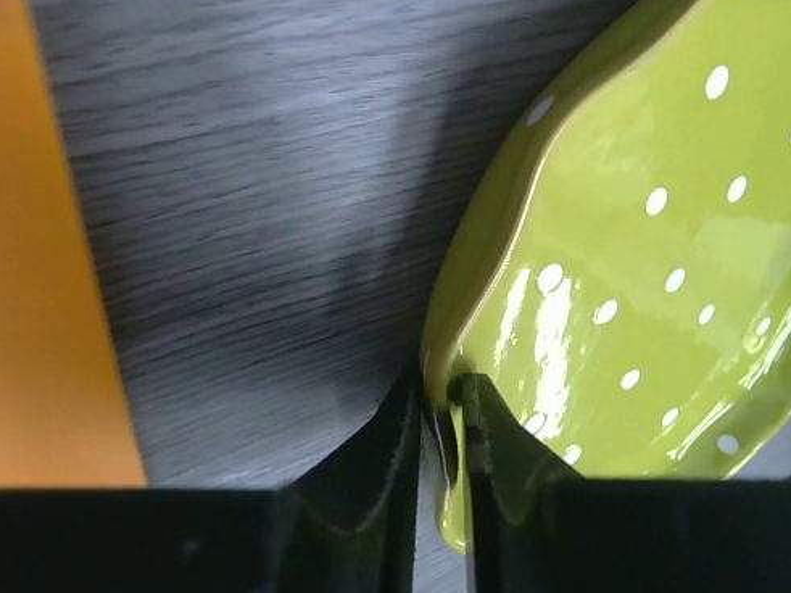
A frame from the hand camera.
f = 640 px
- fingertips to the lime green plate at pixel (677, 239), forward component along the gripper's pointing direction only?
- 4.4 cm
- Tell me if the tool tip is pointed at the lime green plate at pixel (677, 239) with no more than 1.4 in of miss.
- no
